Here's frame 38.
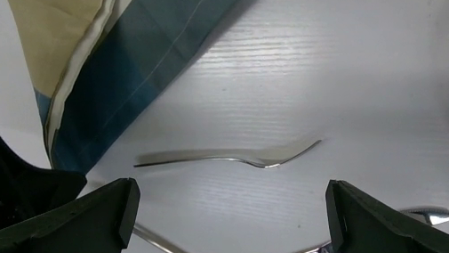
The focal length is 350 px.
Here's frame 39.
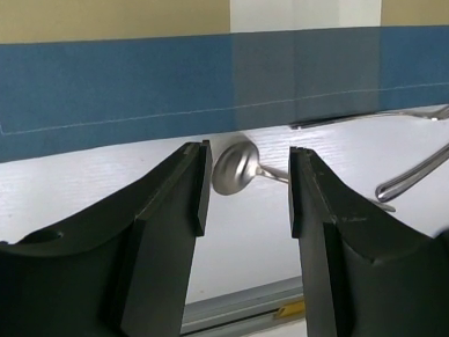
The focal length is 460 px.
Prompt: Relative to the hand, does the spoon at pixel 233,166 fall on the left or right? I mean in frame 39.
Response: Looks like left.

